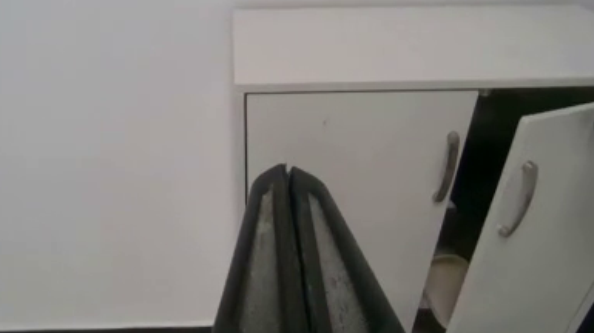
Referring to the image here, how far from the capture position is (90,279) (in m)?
0.878

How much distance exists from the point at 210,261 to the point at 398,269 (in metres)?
0.402

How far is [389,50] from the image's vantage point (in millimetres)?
534

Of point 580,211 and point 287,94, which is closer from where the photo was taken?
point 287,94

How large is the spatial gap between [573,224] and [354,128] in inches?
10.61

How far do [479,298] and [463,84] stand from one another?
0.824 feet

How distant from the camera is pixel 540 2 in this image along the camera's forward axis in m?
0.716

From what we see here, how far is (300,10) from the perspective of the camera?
0.660 metres

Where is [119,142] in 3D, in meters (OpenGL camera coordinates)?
(-0.264, 0.036, -0.740)

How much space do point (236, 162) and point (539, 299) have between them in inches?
16.22

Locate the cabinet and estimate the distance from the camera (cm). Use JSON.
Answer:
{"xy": [432, 47], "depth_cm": 54.9}

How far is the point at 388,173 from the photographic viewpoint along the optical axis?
20.32 inches

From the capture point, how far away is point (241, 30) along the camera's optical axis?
57.8 centimetres

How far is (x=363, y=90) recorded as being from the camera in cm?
46.3

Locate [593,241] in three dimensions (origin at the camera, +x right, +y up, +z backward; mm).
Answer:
(327, -85, -598)

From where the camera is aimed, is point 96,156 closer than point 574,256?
No

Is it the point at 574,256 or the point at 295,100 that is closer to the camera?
the point at 295,100

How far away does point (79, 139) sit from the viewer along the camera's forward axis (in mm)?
731
